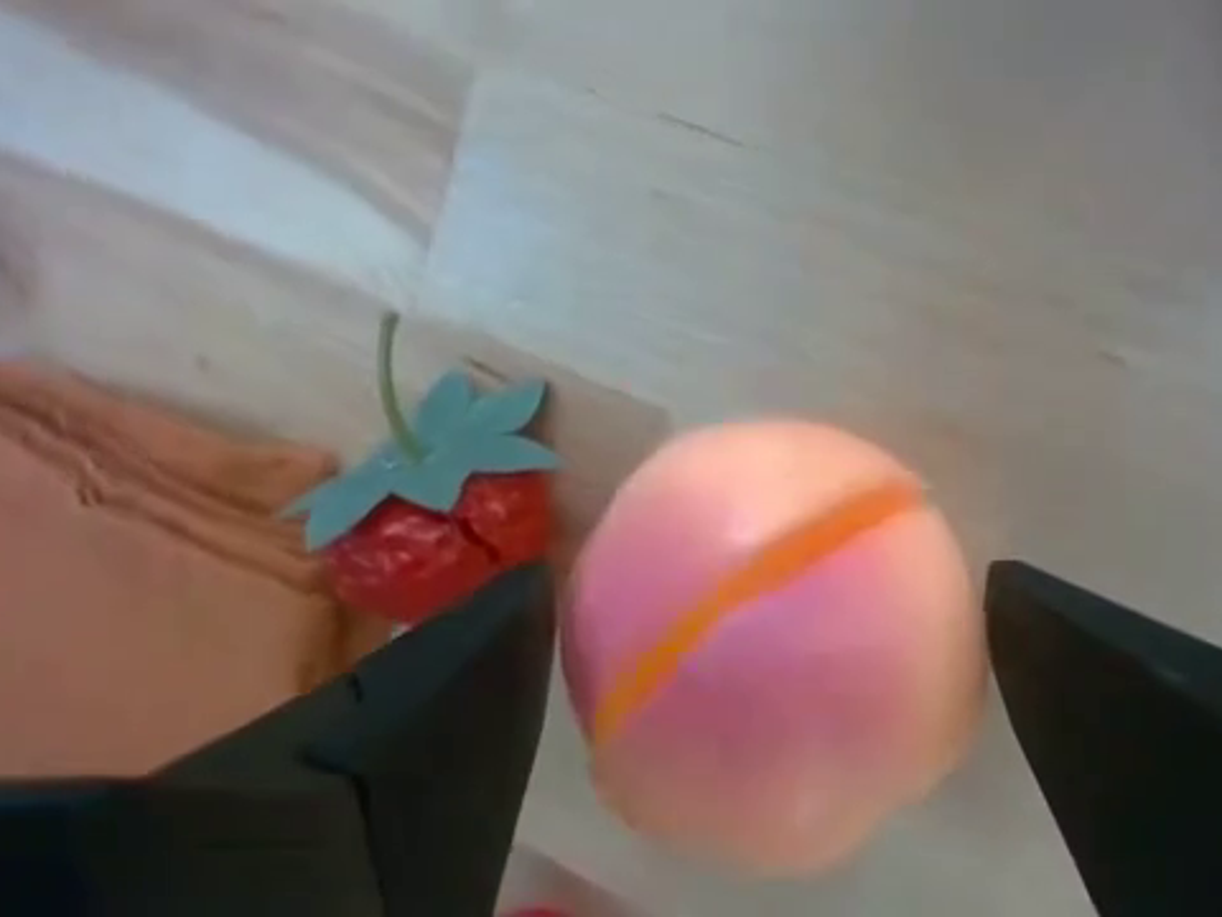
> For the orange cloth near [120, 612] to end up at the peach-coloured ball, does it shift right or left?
right
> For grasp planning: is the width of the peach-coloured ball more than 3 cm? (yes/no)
yes
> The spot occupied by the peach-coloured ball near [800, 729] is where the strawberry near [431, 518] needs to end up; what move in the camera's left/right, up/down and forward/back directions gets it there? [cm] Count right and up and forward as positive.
(5.3, -2.4, -2.3)
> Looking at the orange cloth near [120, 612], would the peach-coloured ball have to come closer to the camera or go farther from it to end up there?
farther
